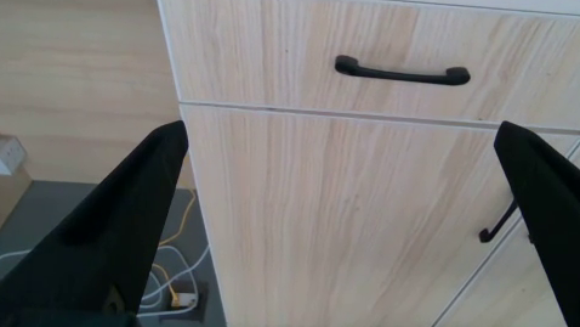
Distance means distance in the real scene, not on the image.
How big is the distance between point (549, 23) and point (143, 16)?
0.800m

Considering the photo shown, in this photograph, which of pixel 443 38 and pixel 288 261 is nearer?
pixel 443 38

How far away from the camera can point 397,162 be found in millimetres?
469

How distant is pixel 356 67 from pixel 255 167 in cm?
18.7

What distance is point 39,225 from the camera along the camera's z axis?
1250 millimetres

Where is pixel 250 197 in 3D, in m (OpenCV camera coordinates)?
(-0.051, 0.045, 0.537)

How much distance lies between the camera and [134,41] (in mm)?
946

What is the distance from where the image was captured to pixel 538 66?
36.2cm

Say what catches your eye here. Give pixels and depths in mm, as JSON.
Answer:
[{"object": "drawer", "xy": [399, 45], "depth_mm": 356}]

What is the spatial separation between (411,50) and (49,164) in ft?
4.180

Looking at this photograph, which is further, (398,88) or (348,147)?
(348,147)

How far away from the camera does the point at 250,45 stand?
1.201 ft

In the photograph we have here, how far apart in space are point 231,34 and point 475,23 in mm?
211

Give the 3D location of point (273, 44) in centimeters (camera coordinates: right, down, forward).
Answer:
(-1.5, -10.6, 36.3)

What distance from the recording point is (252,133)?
44.9cm

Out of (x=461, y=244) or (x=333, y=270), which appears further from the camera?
(x=333, y=270)

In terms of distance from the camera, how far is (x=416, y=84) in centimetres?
38.5

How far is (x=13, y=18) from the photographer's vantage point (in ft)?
3.050
